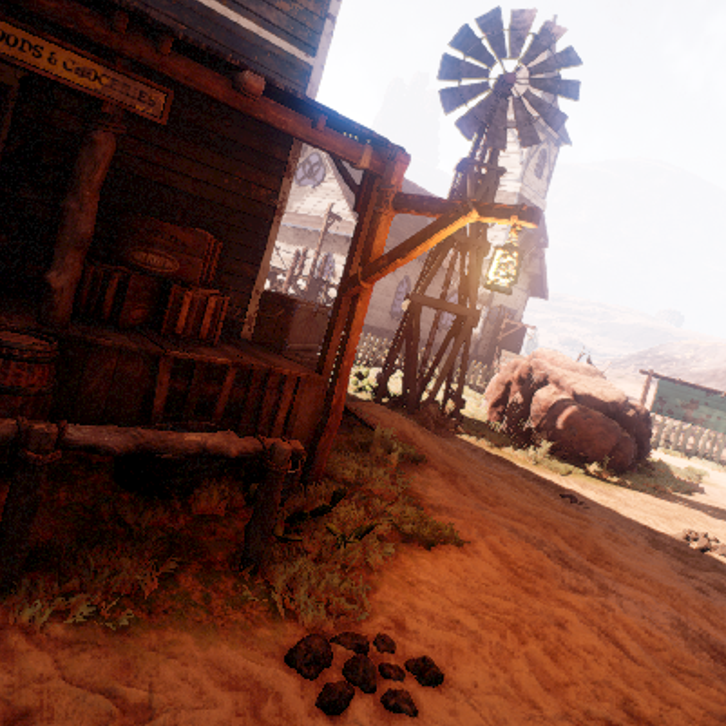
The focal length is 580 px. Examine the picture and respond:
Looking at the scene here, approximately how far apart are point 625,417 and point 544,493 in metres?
4.57

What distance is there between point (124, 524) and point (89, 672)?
1.47 metres

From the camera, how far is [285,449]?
3877mm

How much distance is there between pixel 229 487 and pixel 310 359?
5154mm

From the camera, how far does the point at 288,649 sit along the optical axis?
338 cm

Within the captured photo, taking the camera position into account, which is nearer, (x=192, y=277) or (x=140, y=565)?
(x=140, y=565)

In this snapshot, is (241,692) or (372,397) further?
(372,397)

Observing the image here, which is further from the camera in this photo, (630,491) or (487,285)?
(630,491)

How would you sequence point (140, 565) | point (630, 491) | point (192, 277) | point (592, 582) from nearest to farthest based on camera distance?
1. point (140, 565)
2. point (592, 582)
3. point (192, 277)
4. point (630, 491)

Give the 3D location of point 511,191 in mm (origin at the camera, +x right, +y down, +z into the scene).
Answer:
(7597, -9032, 30006)

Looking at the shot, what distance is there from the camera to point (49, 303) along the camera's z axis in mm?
4884

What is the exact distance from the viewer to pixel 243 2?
6.95m

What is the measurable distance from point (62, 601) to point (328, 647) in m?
1.45

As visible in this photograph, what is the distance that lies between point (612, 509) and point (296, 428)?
521 centimetres

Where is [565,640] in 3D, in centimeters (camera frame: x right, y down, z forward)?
(145, 199, 456)

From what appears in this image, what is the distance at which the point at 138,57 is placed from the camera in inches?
179

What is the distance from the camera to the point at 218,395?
6089mm

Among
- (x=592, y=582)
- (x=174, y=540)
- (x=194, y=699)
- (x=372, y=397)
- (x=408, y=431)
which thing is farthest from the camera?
(x=372, y=397)

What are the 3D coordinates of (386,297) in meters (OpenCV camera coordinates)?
(1.12, -3.49, 29.97)

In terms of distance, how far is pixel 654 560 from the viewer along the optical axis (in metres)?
7.22

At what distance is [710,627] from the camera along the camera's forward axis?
223 inches

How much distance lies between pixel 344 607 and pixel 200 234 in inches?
164

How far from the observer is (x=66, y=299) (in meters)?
4.92
